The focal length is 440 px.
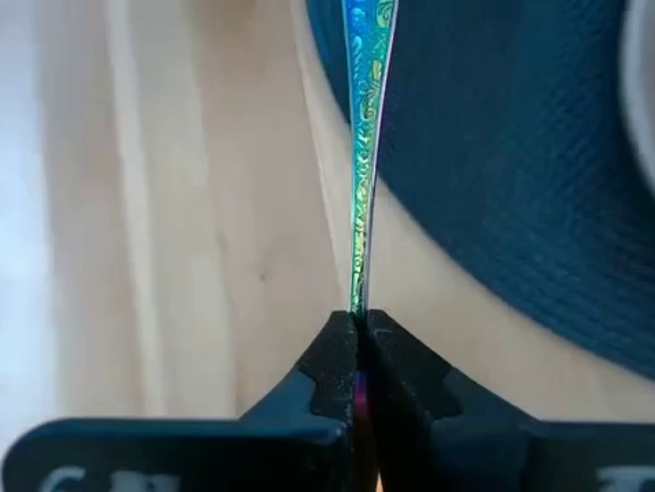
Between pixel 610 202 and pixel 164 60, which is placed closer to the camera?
pixel 610 202

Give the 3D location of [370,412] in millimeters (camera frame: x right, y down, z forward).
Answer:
(9, 35, 92)

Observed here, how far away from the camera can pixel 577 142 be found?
0.149m

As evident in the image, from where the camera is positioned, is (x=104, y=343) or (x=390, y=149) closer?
(x=390, y=149)

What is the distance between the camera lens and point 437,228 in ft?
0.521

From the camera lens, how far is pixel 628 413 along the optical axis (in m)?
0.139

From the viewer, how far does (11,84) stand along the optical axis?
230 millimetres

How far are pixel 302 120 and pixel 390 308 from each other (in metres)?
0.083

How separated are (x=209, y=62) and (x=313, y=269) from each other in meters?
0.106

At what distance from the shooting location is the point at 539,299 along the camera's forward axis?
0.481 ft

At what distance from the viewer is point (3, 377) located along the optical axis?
0.210 metres

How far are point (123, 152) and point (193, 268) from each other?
0.068 metres

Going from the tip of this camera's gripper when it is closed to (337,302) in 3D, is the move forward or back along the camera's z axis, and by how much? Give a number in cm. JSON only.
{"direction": "forward", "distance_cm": 5.9}

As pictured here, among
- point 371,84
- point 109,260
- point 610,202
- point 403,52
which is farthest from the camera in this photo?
point 109,260

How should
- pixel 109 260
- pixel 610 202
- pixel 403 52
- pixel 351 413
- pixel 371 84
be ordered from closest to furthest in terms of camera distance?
pixel 351 413
pixel 371 84
pixel 610 202
pixel 403 52
pixel 109 260

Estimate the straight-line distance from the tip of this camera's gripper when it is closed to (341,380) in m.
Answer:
0.040

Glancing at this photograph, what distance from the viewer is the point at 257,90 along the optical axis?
189 millimetres

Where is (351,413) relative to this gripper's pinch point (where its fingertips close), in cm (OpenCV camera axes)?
(-0.4, 0.3, -4.8)

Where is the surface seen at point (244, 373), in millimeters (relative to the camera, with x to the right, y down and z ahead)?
(-33, 51, 176)

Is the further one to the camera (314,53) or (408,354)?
(314,53)

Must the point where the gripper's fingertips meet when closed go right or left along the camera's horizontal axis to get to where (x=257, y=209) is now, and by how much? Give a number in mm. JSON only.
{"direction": "left", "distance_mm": 36}

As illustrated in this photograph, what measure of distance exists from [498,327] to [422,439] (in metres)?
0.101

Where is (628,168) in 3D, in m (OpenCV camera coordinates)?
(0.097, -0.025, 0.144)

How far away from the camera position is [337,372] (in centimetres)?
7.3

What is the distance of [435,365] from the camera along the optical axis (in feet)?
0.249

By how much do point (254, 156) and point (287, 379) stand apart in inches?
5.20

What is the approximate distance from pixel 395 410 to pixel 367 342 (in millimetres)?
18
